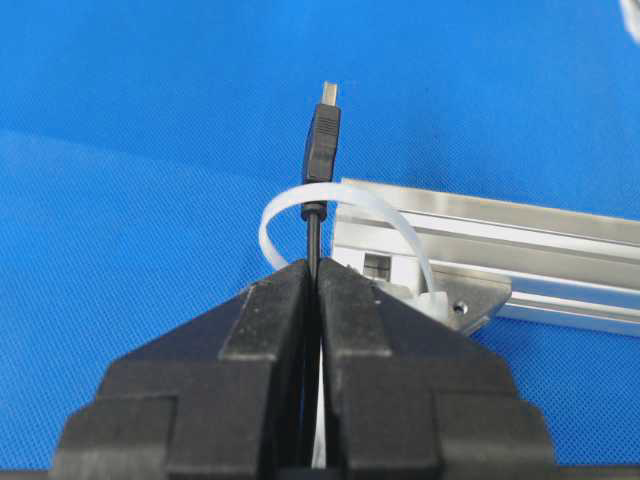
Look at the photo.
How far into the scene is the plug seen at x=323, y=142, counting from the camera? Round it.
15 cm.
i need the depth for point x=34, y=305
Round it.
20 cm.
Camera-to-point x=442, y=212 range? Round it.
20 cm.
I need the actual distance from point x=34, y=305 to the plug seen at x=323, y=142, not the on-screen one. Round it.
11 cm.
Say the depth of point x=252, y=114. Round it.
25 cm.
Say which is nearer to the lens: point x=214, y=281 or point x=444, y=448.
Point x=444, y=448.
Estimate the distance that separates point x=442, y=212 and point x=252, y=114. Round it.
9 cm.
